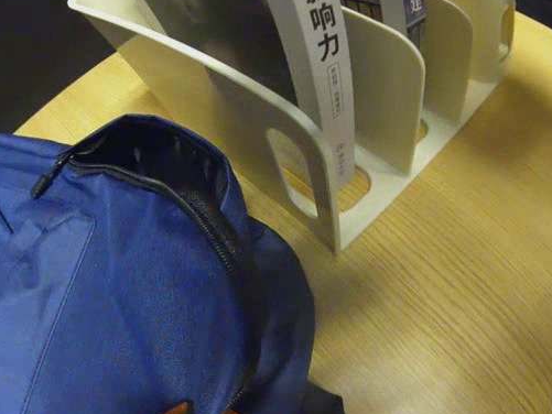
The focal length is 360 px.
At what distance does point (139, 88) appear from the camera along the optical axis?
16.20 inches

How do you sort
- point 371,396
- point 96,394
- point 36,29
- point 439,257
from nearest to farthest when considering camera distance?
1. point 96,394
2. point 371,396
3. point 439,257
4. point 36,29

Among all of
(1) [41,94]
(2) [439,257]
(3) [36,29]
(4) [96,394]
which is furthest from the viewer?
(1) [41,94]

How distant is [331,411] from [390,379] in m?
0.046

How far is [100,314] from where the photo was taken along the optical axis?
179 millimetres

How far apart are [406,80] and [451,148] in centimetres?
12.6

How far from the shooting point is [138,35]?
0.173 metres

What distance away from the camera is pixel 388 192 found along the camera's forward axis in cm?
26.5

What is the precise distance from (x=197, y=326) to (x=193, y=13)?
21.0cm

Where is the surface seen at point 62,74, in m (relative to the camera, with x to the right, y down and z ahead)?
(-0.302, -0.249, 0.434)

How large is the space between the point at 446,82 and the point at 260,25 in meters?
0.178

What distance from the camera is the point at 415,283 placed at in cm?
22.9

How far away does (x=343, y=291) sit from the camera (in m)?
0.235

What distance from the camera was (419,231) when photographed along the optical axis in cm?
24.9

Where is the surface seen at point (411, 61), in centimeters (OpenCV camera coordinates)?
(7.9, -9.3, 17.1)

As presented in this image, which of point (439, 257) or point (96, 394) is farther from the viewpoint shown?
point (439, 257)

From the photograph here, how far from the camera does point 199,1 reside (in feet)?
0.560

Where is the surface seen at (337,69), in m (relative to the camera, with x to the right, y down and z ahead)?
(0.036, -0.083, 0.175)

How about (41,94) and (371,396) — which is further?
(41,94)

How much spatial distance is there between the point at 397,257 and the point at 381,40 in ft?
0.530

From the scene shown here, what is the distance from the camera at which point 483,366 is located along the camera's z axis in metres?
0.190

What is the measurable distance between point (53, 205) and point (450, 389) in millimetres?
315
